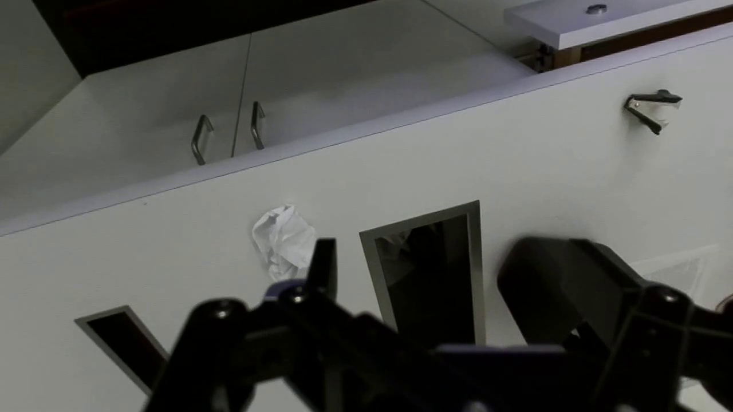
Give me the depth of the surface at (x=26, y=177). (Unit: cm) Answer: 62.0 cm or so.
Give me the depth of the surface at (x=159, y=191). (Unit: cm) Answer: 46.1 cm, roughly.
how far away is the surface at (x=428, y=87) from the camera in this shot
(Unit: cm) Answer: The camera is 60.8 cm from the surface at (x=428, y=87).
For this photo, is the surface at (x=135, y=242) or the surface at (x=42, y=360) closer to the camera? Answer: It's the surface at (x=135, y=242).
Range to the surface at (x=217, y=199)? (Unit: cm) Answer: Its depth is about 47.8 cm.
